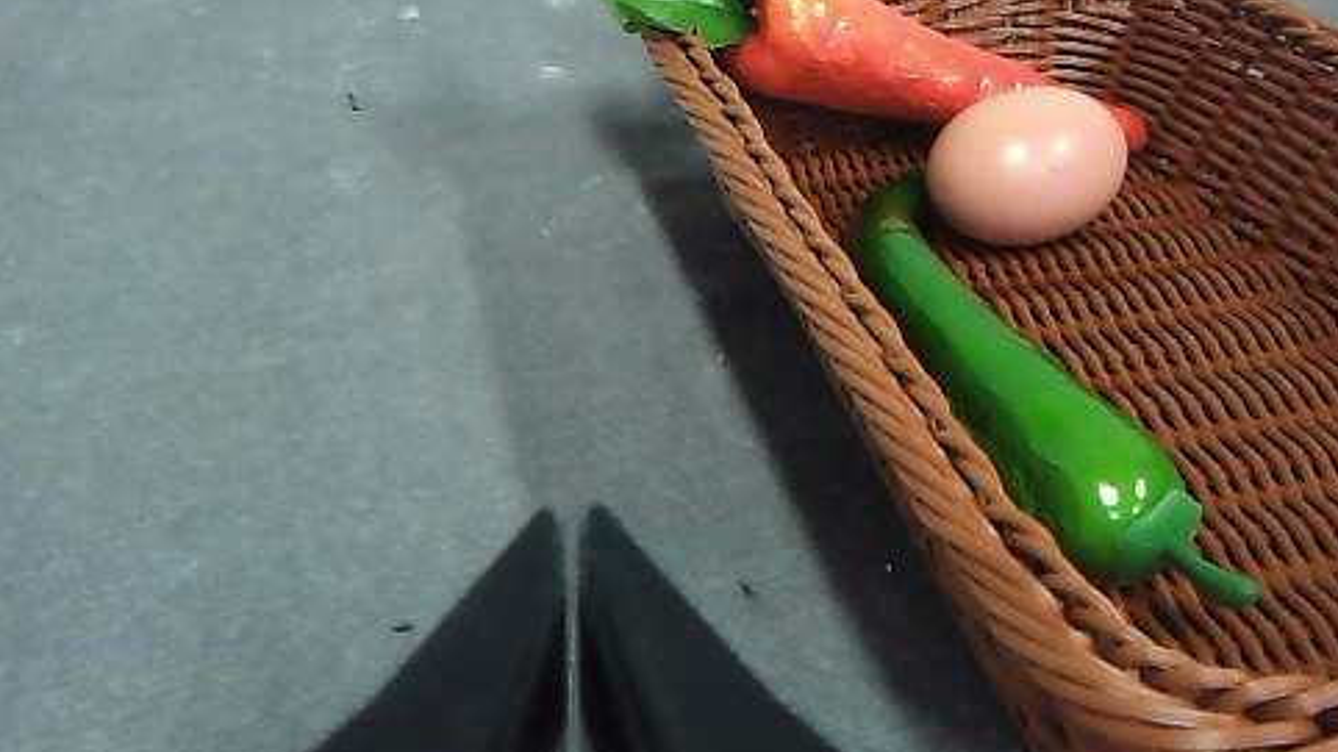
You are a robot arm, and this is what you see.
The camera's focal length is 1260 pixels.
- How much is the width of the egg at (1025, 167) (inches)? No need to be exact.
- 2 inches
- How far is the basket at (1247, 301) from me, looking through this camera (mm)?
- 358 millimetres
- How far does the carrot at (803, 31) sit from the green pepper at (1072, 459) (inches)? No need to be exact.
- 6 inches
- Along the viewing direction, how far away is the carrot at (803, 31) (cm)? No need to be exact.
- 38 centimetres
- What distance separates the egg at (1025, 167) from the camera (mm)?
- 352 millimetres
